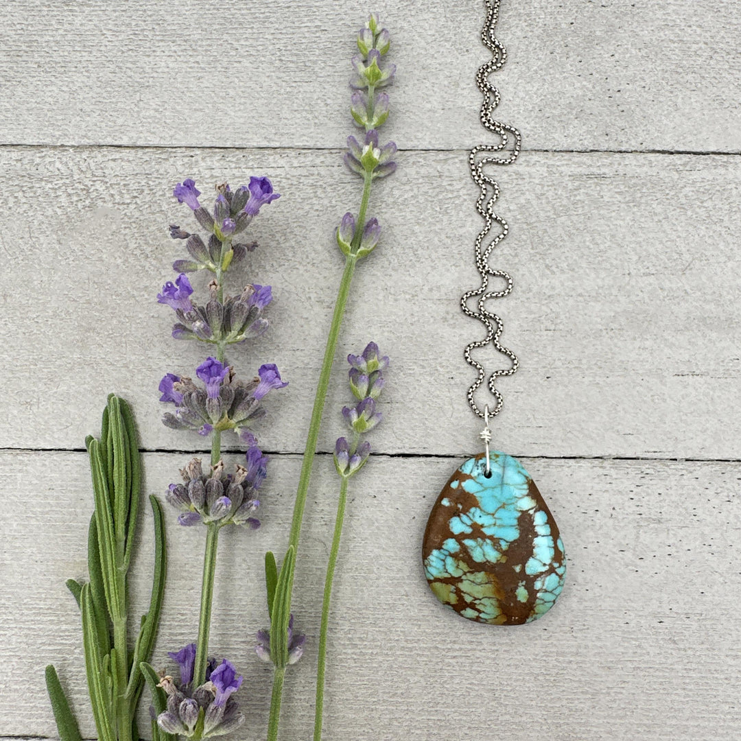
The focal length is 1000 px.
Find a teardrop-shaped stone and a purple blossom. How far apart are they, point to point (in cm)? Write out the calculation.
Teardrop-shaped stone: pixel (493, 544), depth ≈ 20.3 cm
Purple blossom: pixel (224, 682), depth ≈ 19.6 cm
Gap in the image plane ≈ 6.0 cm
Depth gap = 20.3 − 19.6 = 0.7 cm
Distance = √(gap in the image plane² + depth gap²) = √(6.0² + 0.7²) = 6.0 cm
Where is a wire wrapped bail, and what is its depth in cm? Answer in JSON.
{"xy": [486, 440], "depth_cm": 20.8}
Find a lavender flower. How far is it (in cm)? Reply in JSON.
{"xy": [361, 410], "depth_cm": 20.5}
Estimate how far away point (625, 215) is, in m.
0.214
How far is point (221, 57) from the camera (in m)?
0.216
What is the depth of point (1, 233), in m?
0.216
